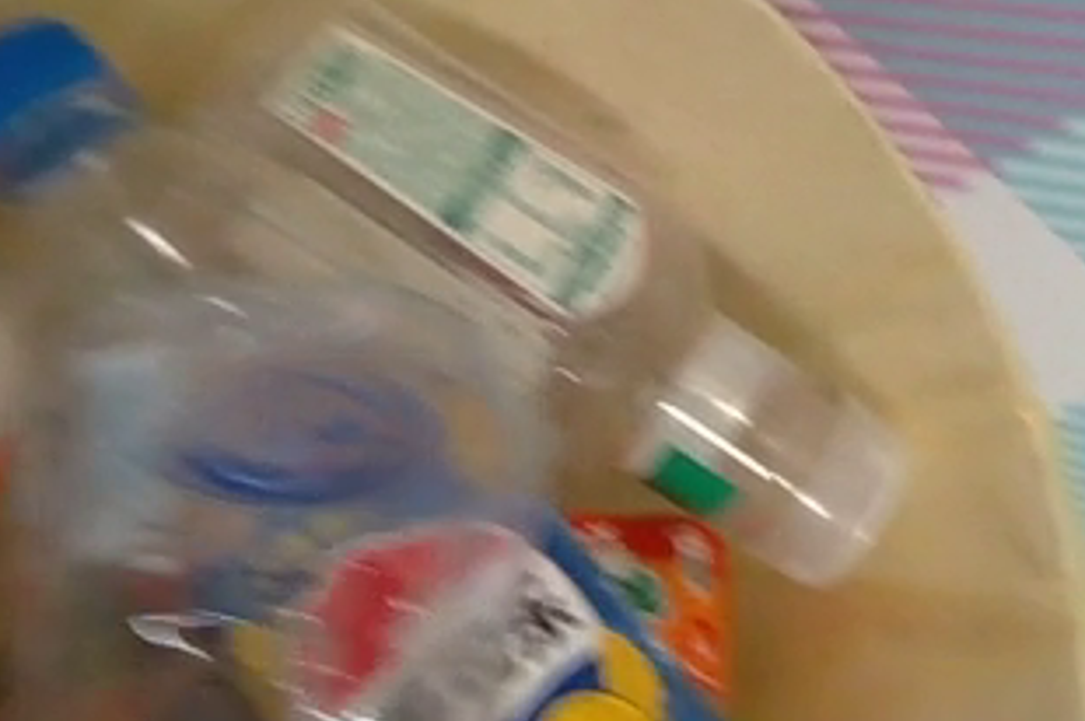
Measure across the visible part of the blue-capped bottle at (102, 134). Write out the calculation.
Physical size ≈ 5.0 cm
Edge pixels: (49, 18), (169, 279)
Size in pixels = √((169 − 49)² + (279 − 18)²) = 287 px
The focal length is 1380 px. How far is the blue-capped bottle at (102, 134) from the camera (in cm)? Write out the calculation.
Depth = focal length × physical size ÷ size in pixels = 1380 × 5.0 ÷ 287 = 24.0 cm
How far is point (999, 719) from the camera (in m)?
0.262
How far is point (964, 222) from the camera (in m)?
0.412
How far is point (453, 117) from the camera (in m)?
0.276
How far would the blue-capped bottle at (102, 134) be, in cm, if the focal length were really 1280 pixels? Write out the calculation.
Depth = focal length × physical size ÷ size in pixels = 1280 × 5.0 ÷ 287 = 22.3 cm
